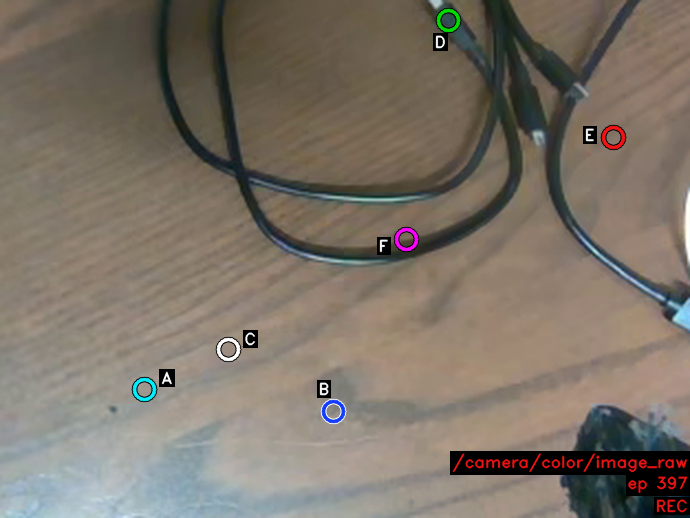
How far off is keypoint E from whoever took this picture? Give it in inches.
About 13.8 in from the camera.
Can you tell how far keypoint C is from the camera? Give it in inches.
Its depth is about 11.8 in.
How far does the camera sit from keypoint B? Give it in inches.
Somewhere near 12.1 in.
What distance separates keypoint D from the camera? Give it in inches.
Around 13.1 in.
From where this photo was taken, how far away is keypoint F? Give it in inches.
12.7 in.
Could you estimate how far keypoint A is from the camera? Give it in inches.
The camera is 11.4 in from keypoint A.
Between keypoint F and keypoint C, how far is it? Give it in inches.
Close to 3.6 in.
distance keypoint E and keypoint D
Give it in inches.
Close to 3.6 in.
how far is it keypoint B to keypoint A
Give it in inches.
Somewhere around 3.1 in.
